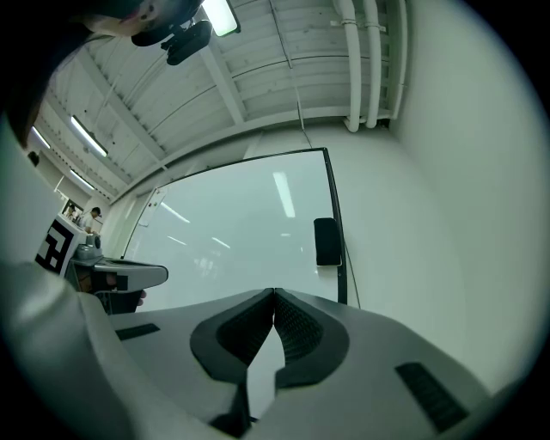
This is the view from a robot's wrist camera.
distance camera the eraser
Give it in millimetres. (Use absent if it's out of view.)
279
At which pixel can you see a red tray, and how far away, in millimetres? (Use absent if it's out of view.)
absent
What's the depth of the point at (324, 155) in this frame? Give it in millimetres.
462
